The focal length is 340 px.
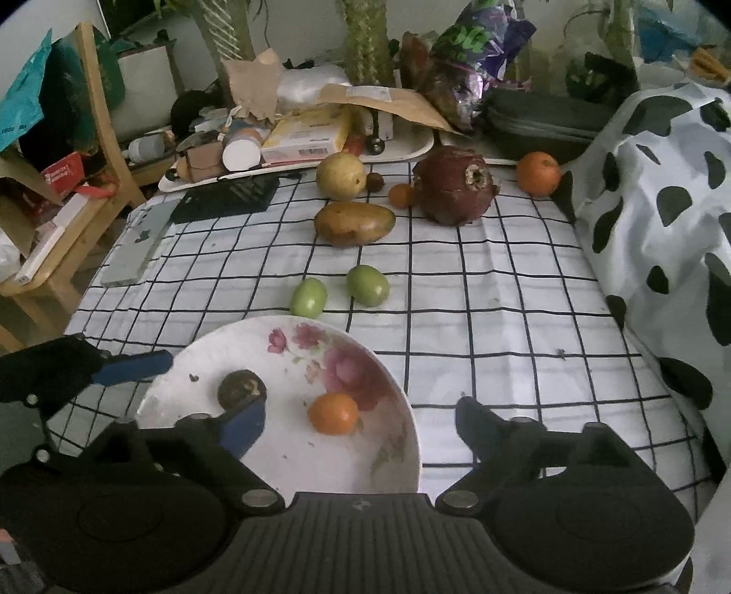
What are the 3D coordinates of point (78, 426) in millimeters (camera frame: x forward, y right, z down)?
(230, -270, 104)

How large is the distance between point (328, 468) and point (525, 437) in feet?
0.479

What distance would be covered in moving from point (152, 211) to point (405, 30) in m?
0.761

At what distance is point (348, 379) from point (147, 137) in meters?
0.935

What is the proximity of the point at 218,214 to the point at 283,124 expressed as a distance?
0.568 ft

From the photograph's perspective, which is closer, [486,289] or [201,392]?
[201,392]

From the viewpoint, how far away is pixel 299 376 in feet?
0.765

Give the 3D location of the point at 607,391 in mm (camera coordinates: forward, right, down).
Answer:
(197, 177, 53)

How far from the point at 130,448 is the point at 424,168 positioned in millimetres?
295

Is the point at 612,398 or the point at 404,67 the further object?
the point at 404,67

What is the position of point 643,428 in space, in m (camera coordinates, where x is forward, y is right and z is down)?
(0.174, 0.202, 0.079)

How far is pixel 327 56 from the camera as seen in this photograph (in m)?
0.704

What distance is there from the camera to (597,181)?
0.269 meters

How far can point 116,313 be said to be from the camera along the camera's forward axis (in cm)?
31.0

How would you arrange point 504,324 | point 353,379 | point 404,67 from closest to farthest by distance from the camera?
1. point 353,379
2. point 504,324
3. point 404,67

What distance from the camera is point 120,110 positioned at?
64.1 cm

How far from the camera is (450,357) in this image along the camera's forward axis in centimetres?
23.3

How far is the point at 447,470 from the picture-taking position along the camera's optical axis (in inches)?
7.42

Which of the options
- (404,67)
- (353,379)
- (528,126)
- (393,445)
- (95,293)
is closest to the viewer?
(393,445)

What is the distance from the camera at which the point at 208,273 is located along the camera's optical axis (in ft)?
1.058

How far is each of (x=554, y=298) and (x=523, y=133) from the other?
0.197 meters

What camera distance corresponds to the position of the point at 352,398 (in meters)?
0.216

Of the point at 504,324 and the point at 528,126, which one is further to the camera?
the point at 528,126
